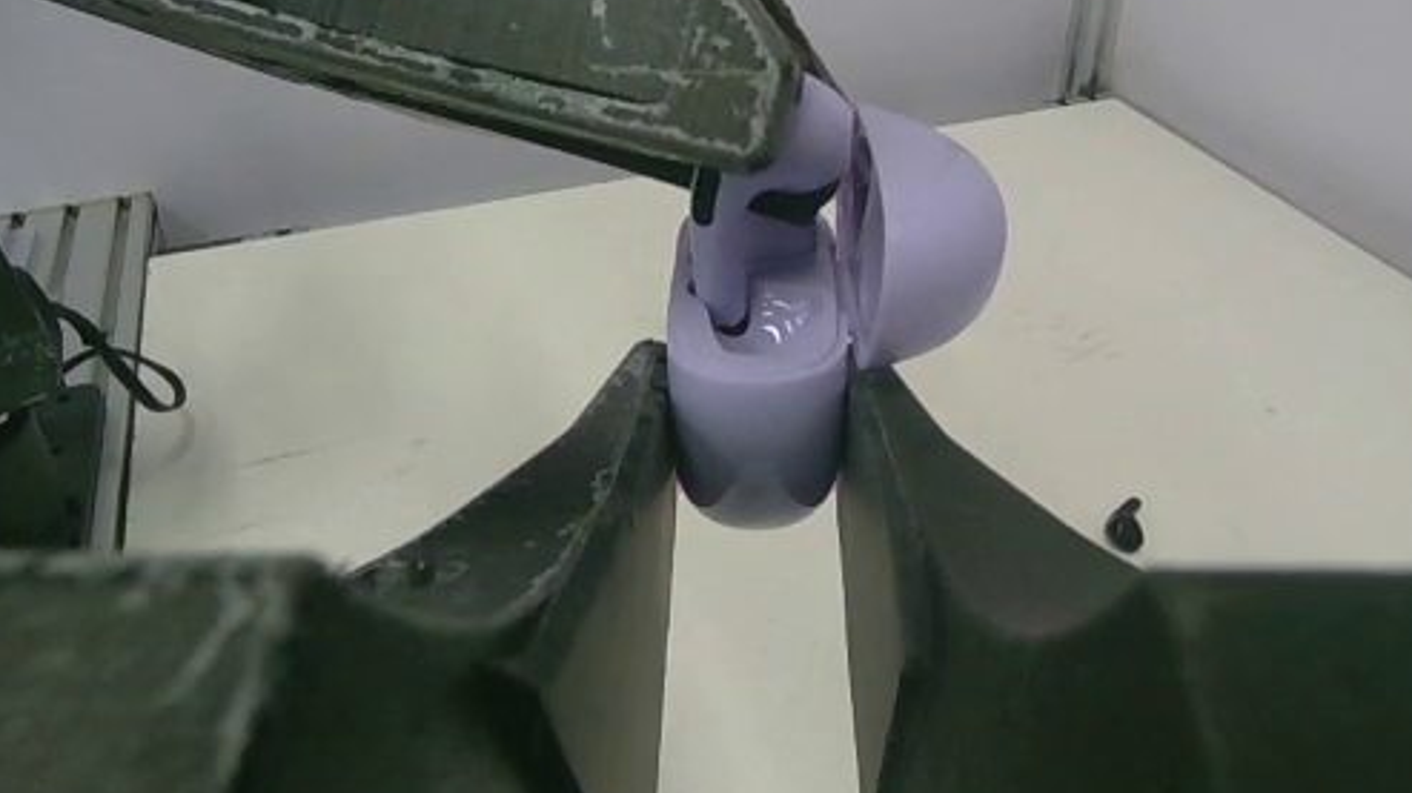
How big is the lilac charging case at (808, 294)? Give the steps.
Physical size ≈ 4.7 cm
Edges: (679, 449), (942, 135)
Apparent size = √((942 − 679)² + (449 − 135)²) = 410 px
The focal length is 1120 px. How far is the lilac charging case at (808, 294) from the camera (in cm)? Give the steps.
Distance from the camera = focal length × physical size / apparent size = 1120 × 4.7 / 410 = 12.8 cm
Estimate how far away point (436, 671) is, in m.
0.043
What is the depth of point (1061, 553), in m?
0.081
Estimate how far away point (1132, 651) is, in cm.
4.1
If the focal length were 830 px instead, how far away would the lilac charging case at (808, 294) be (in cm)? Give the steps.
Distance from the camera = focal length × physical size / apparent size = 830 × 4.7 / 410 = 9.5 cm
